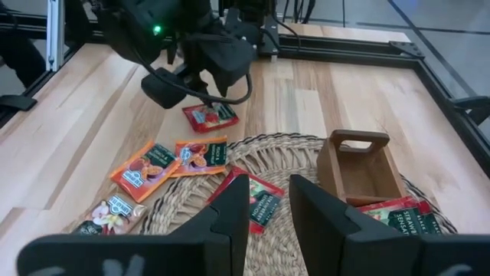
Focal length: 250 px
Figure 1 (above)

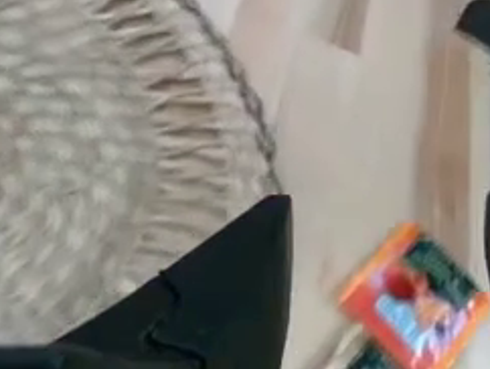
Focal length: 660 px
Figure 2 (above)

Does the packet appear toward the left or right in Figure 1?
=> left
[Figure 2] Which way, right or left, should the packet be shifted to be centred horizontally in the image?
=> left
